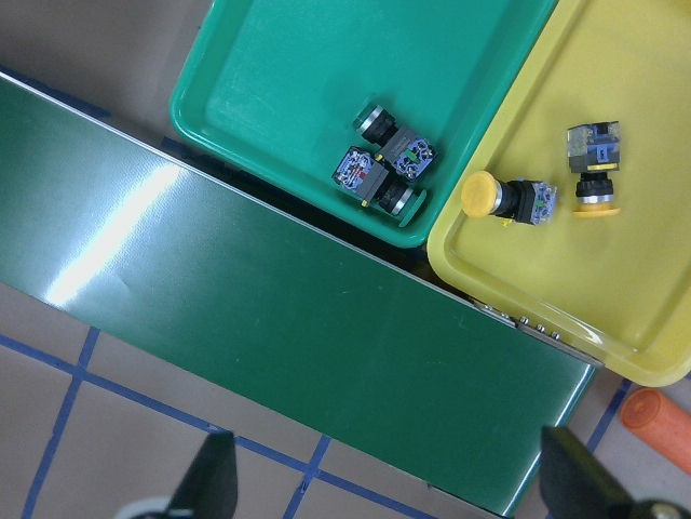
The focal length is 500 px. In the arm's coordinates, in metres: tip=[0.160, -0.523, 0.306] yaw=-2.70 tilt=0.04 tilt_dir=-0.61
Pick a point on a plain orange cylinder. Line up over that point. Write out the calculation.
Plain orange cylinder: at (651, 415)
Going straight down, the gripper lands at: (369, 308)
Offset right in the image ≈ 0.254 m
Offset up in the image ≈ -0.110 m
Image right, in the arm's axes = (cos(yaw), sin(yaw)) = (cos(-2.70), sin(-2.70)) = (-0.904, -0.427)
Image up, in the arm's axes = (-sin(yaw), cos(yaw)) = (0.427, -0.904)
Move = offset right × image right + offset up × image up = 0.254 × (-0.904, -0.427) + (-0.110) × (0.427, -0.904) = (-0.277, -0.009) m
Goal = tip + move = (0.160, -0.523) + (-0.277, -0.009) = (-0.117, -0.532) m
Distance to move = √((-0.277)² + (-0.009)²) = 0.277 m
Already lined up (within 0.02 m)? 0.277 ≥ 0.02, so no
